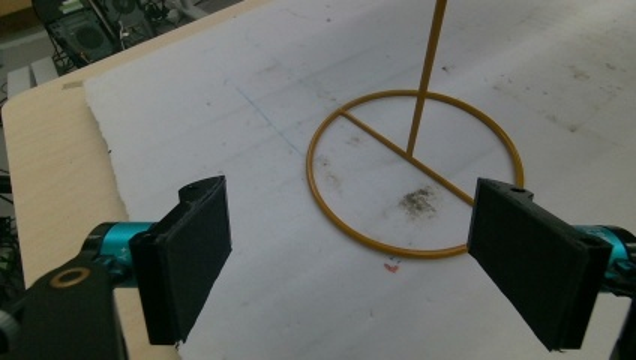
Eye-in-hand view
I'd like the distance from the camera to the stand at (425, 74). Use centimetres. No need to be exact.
20 cm
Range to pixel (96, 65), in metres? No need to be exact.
0.41 m
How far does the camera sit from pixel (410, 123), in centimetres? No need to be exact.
28 cm
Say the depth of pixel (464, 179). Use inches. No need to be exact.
10 in
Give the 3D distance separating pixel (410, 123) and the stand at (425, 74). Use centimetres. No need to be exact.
9 cm
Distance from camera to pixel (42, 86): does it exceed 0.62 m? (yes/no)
No
